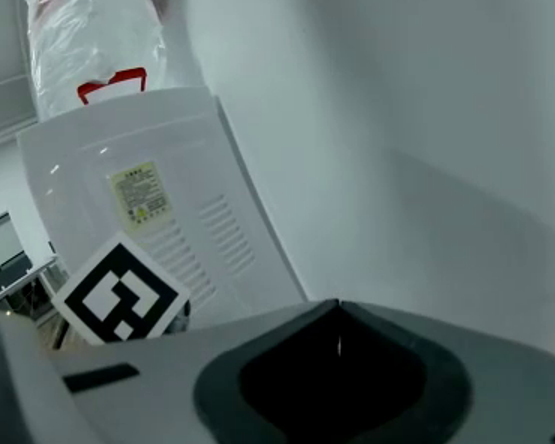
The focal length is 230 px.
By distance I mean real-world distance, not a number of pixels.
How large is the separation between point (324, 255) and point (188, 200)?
0.690 ft

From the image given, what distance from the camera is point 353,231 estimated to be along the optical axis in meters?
0.282

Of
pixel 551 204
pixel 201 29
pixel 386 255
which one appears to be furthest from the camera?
pixel 201 29

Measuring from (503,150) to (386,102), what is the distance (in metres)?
0.116

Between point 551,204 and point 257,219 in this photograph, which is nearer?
point 551,204

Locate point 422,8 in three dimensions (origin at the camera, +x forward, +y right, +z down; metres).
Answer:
(0.111, 0.105, -0.176)

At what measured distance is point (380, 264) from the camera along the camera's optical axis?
0.914 feet

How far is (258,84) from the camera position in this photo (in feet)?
0.890

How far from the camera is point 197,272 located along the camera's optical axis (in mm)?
320

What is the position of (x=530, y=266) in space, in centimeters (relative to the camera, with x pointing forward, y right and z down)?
(13.8, 24.7, 5.7)

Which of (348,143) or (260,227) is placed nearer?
(348,143)

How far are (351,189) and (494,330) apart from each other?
0.899 ft

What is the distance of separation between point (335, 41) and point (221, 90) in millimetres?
206

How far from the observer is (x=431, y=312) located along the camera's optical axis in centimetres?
25.8

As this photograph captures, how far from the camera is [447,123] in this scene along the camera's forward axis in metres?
0.145

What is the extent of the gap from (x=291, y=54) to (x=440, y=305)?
1.195 ft

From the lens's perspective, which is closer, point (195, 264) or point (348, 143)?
point (348, 143)

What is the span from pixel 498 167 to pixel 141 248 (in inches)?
15.28

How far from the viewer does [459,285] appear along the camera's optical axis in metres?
0.209

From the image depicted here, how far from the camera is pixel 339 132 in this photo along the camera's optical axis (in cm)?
22.6

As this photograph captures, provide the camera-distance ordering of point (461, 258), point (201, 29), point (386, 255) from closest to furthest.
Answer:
point (461, 258)
point (386, 255)
point (201, 29)

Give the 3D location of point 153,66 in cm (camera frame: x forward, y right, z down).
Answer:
(39.1, -26.6, -29.1)

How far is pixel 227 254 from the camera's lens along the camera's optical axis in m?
0.350
